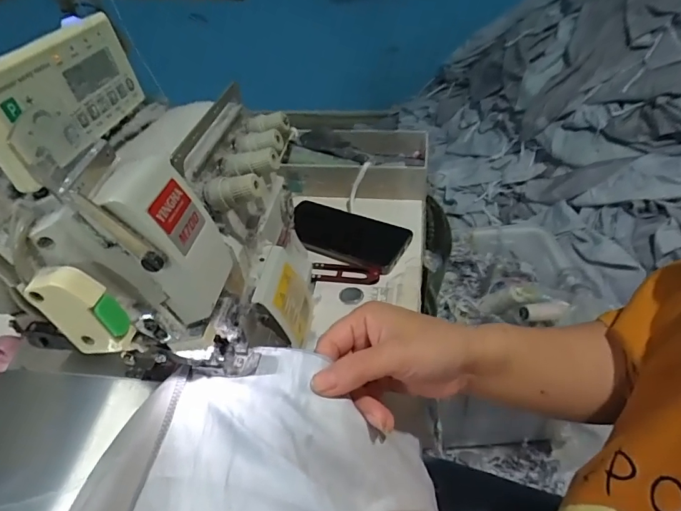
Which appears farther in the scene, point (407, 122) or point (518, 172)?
point (407, 122)

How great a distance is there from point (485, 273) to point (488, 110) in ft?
4.25

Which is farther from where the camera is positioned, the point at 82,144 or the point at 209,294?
the point at 82,144

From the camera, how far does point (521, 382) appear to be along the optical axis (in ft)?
1.14

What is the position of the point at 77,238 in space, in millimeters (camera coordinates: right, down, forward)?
(-131, -8, 225)

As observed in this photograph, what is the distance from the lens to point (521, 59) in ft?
7.08

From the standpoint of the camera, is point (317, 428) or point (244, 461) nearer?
point (244, 461)

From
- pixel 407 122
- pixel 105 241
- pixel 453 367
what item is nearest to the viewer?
pixel 105 241

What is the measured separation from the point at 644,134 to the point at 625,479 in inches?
73.53

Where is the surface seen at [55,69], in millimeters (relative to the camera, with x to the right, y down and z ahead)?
(-186, -121, 295)

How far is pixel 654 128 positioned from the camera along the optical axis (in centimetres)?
172.5

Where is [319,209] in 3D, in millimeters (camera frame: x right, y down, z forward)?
(-29, -63, 626)

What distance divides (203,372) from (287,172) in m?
0.41

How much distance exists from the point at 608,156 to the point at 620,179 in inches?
5.99

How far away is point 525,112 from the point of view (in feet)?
6.61

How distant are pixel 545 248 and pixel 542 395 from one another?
3.456 feet

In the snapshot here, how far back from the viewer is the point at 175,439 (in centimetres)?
26.5

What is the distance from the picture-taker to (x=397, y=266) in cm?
53.2

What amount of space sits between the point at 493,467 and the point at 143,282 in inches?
44.93

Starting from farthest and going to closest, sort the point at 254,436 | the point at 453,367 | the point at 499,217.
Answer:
the point at 499,217 → the point at 453,367 → the point at 254,436

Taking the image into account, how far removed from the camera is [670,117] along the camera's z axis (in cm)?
171.0

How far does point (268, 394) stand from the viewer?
28.4 centimetres

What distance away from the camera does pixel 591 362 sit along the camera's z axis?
1.239ft
